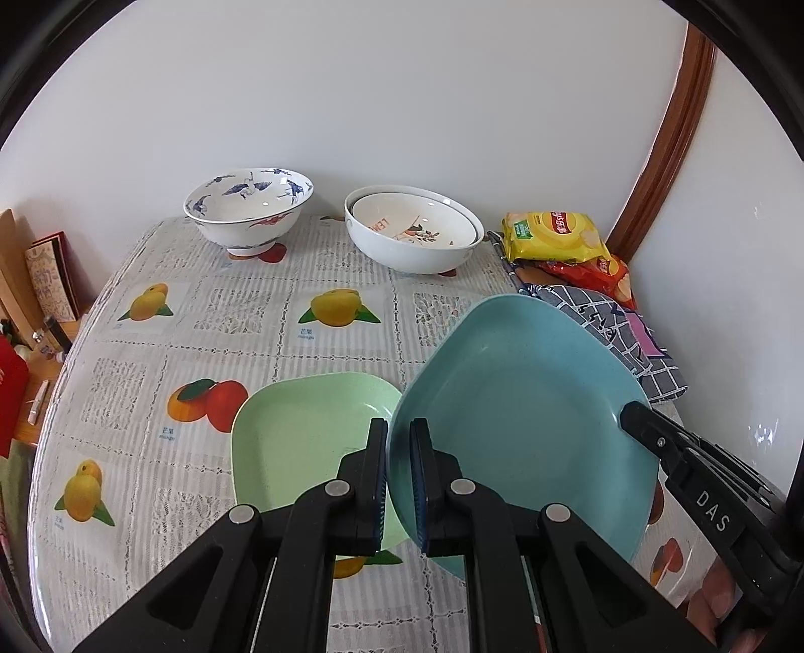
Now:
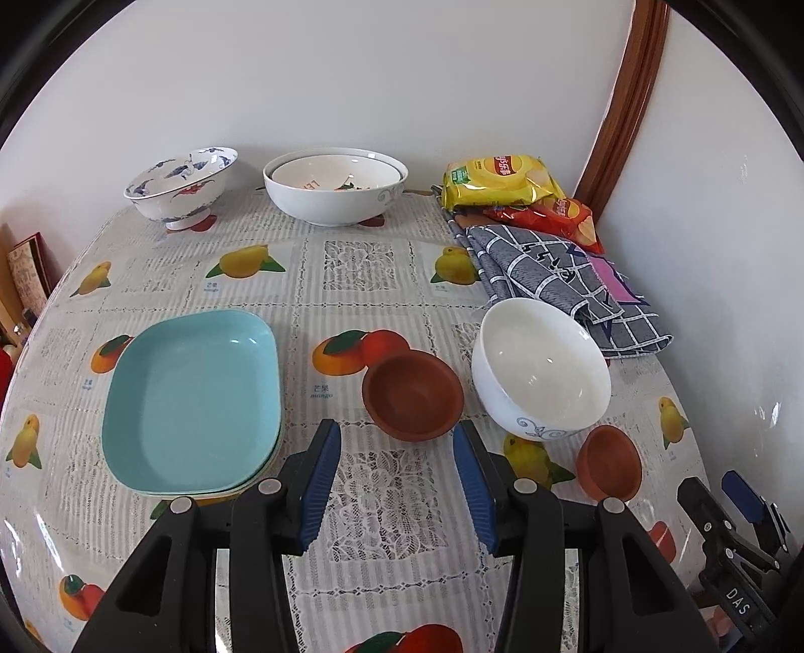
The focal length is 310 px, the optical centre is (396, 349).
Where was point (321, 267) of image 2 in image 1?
[414, 321]
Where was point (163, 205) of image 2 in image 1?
[236, 232]
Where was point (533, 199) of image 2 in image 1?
[584, 259]
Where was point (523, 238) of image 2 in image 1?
[579, 299]
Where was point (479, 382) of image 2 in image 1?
hidden
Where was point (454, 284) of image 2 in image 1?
hidden
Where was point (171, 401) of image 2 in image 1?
[295, 462]
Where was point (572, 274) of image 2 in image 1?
[614, 333]
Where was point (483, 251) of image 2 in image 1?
hidden
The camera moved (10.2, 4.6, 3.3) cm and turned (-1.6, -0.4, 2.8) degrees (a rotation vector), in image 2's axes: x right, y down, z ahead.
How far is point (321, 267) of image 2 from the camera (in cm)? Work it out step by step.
In image 1: (414, 321)
Lens distortion: small
With the camera's turn undone = (414, 321) rotated by (1.6, 0.4, -2.8) degrees = (415, 311)
Disparity in x = 415 - 321 = 94 px
Pixels from centre = 415 - 396 = 19 px
Depth = (focal length * move right - pixels from centre * move ahead) / disparity = (310 * 10.2 - 19 * 3.3) / 94 = (3162 - 62.7) / 94 = 3099.3 / 94 = 33.0 cm
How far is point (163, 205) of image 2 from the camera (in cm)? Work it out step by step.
In image 1: (236, 232)
Lens distortion: too large to triangulate
Depth by eye: about 27.3 cm
